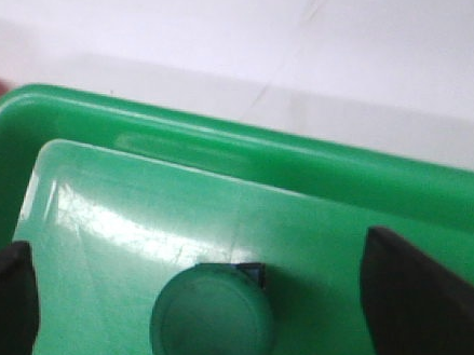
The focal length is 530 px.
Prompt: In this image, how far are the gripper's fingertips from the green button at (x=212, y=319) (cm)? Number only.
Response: 4.9

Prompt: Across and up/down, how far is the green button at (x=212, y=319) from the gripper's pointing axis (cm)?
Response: 0.2 right and 3.8 down

